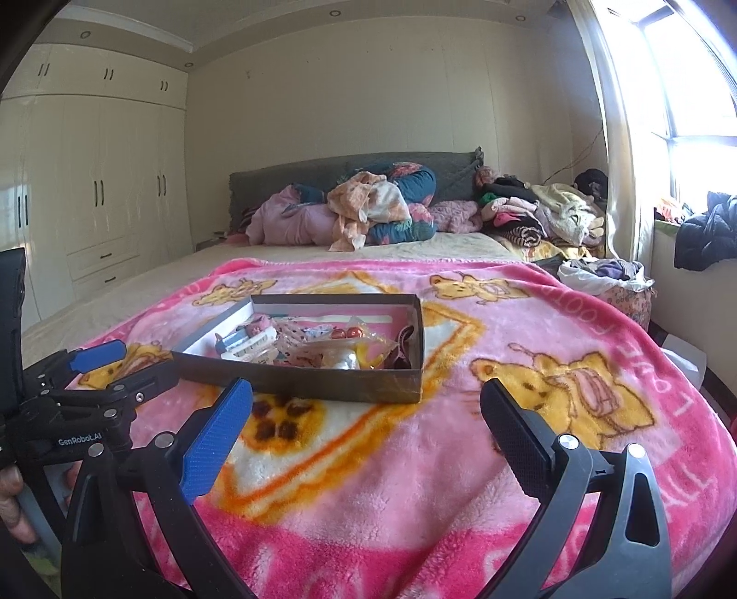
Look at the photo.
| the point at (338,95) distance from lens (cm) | 202.4 |
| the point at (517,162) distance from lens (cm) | 199.0 |
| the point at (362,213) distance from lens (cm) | 128.2 |
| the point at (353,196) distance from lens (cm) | 128.3 |
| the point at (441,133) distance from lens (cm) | 202.5 |
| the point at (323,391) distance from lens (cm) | 26.5 |
